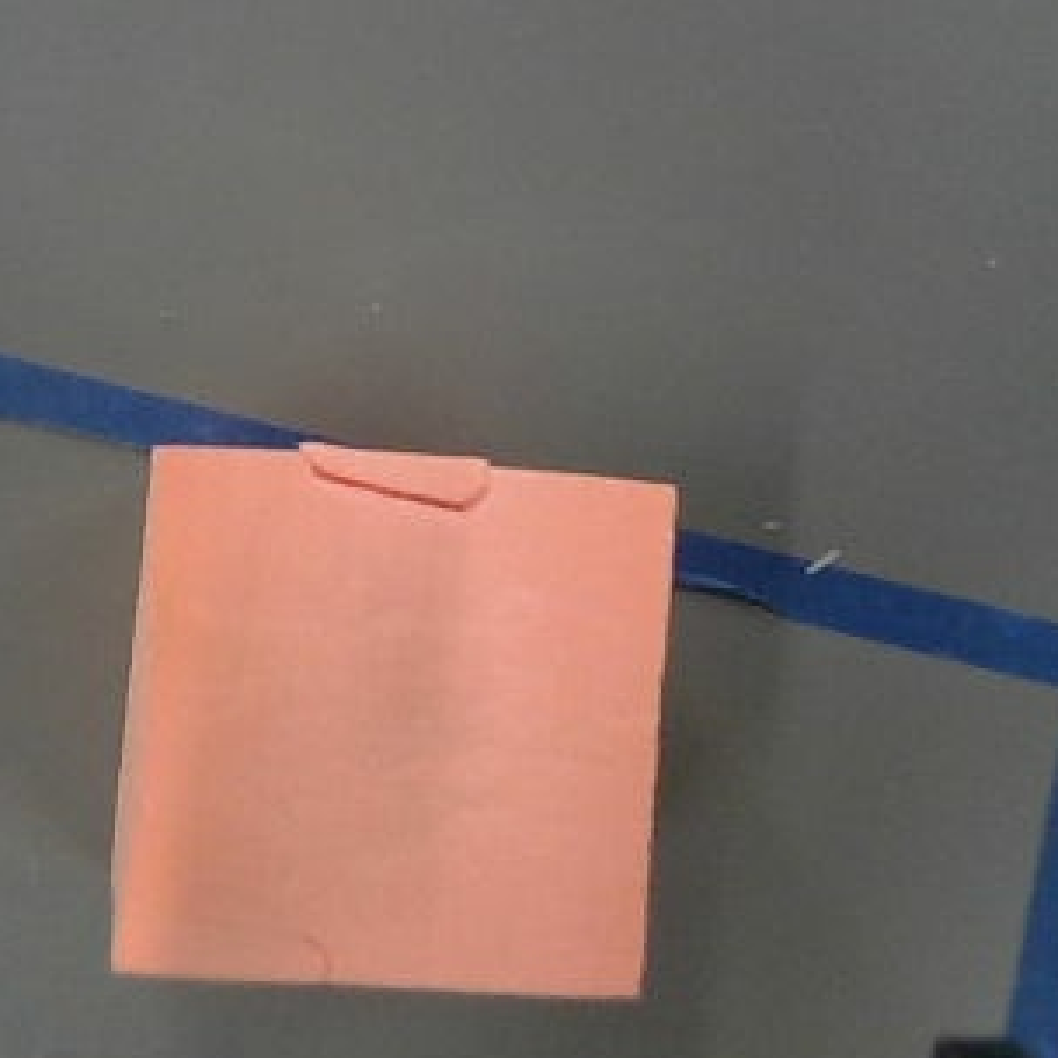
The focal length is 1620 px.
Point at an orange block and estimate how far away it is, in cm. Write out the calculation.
Position in the image: (388, 749)
Edges: (129, 702), (657, 741)
Apparent span = √((657 - 129)² + (741 - 702)²) = 529 px
Real span ≈ 6.1 cm
Distance = focal length × real span / apparent span = 1620 × 6.1 / 529 = 18.7 cm
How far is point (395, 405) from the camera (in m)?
0.243
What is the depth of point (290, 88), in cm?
24.4
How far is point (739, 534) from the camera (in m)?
0.248
